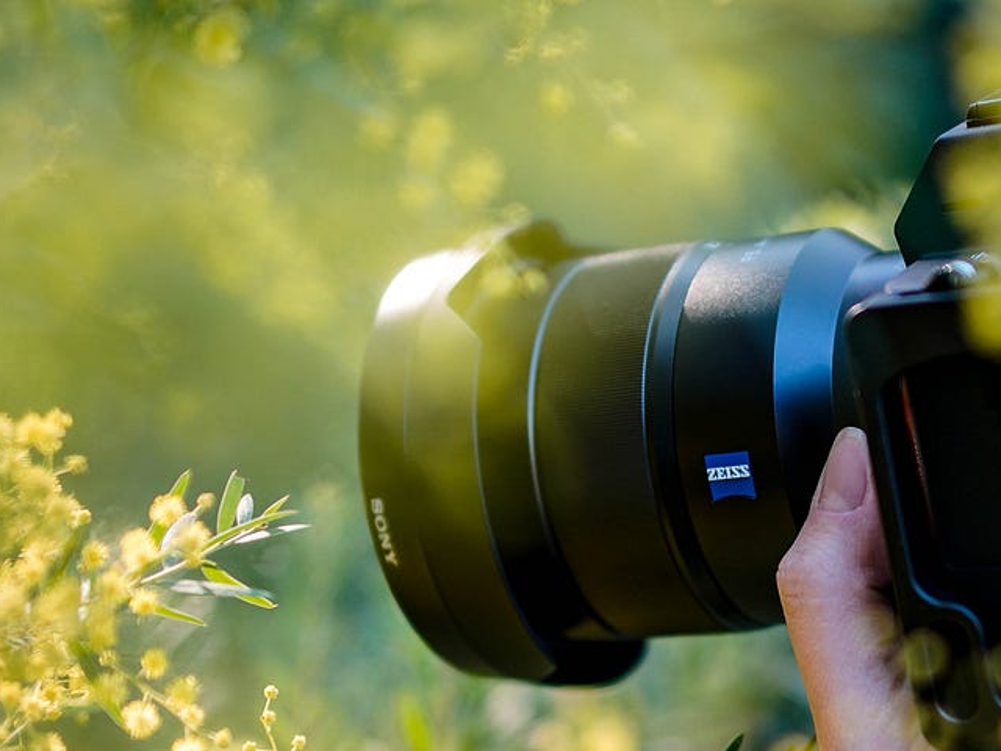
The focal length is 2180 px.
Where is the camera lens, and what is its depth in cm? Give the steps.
Position in the image: (599, 441)
Endpoints: (385, 567), (900, 266)
Size in the image = √((900 − 385)² + (567 − 266)²) = 597 px
Real size ≈ 13.0 cm
Distance from the camera = focal length × real size ÷ size in the image = 2180 × 13.0 ÷ 597 = 47.5 cm
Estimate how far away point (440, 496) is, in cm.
48.4
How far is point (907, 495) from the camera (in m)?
0.383
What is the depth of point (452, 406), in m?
0.480
